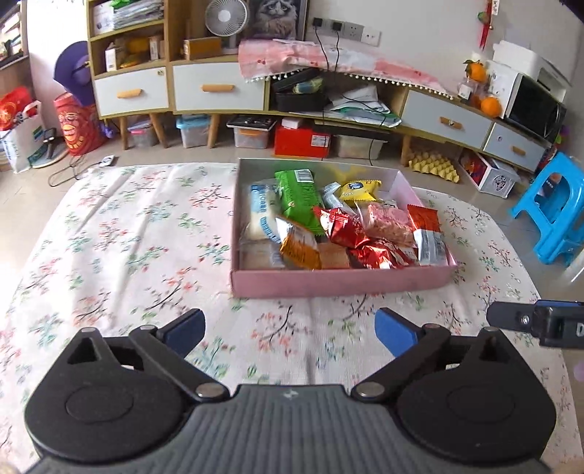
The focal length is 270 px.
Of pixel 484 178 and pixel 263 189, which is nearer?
pixel 263 189

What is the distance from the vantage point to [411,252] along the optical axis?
29.5 cm

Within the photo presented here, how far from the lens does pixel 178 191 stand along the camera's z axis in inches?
14.29

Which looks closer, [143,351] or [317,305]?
[143,351]

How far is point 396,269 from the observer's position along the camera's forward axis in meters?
0.25

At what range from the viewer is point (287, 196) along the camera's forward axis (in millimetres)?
312

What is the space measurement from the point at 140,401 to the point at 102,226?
1.136ft

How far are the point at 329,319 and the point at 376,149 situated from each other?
102.3 centimetres

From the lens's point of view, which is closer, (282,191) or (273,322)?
(273,322)

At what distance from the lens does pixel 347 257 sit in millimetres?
284

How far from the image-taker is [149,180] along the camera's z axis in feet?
1.25

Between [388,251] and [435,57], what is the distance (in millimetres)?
1272

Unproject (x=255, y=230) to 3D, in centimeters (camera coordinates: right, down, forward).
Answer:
(-3.5, -1.8, 27.4)

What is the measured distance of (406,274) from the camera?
0.26 meters

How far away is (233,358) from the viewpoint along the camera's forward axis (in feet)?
0.72

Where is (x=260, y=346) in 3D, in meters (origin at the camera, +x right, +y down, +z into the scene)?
(-0.026, 0.088, 0.232)

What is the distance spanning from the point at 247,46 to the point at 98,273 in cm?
94.8

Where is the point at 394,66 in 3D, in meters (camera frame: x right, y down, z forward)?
(0.408, -0.707, 0.831)

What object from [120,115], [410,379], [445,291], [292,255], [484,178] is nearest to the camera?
[410,379]

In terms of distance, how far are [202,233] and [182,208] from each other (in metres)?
0.06

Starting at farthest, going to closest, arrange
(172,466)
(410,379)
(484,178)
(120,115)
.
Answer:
(484,178) > (120,115) > (410,379) > (172,466)

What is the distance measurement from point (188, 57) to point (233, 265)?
944 millimetres

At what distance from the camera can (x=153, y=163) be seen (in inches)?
39.14
